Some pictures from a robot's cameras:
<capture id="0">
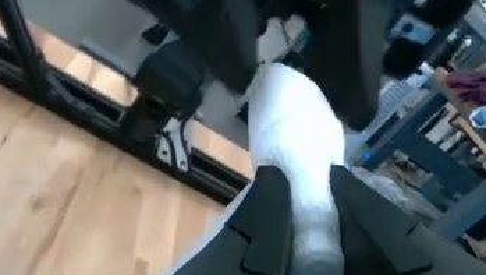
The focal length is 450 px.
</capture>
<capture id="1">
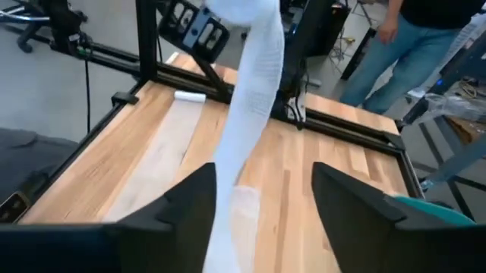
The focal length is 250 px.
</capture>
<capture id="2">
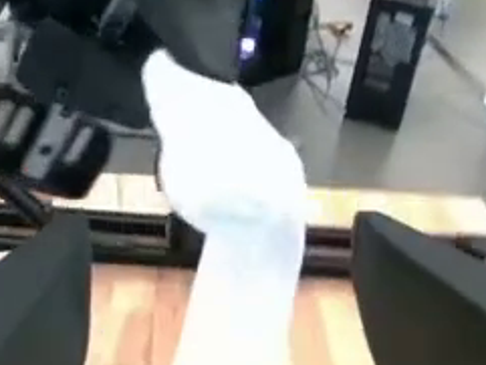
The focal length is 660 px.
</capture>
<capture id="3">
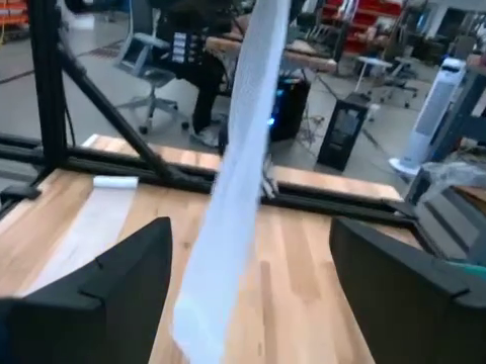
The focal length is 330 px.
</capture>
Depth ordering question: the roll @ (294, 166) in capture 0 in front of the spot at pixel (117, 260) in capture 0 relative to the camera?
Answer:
Yes.
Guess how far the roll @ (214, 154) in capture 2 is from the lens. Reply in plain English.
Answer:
That's 6.6 inches.
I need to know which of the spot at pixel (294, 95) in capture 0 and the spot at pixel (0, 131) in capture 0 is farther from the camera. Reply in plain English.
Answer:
The spot at pixel (0, 131) in capture 0, by depth.
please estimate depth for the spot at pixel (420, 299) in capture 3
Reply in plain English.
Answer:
Roughly 2.7 inches from the viewpoint.
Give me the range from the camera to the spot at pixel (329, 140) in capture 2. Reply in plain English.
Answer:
Looks like 99.6 inches.
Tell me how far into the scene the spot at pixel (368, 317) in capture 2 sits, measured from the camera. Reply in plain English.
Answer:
About 4.1 inches from the camera.
